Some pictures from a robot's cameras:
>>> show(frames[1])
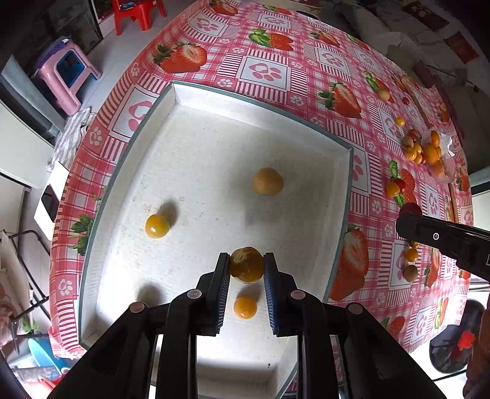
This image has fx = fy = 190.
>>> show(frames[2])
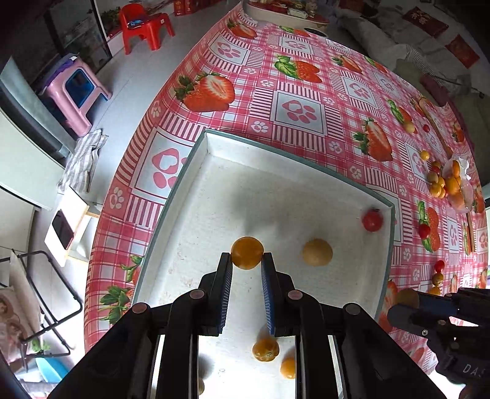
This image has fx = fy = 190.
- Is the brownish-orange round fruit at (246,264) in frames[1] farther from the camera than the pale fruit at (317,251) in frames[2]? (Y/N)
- N
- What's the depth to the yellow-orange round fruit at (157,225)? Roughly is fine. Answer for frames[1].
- about 6 inches
